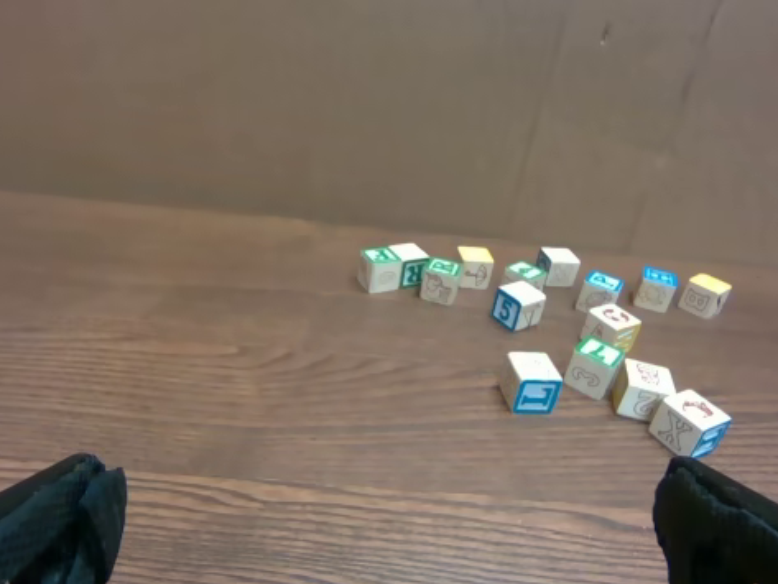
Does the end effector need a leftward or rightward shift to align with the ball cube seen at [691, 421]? right
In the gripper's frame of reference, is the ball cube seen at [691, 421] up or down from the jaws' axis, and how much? down: 5.7 inches
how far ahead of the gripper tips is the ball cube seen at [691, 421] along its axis around 7.7 inches
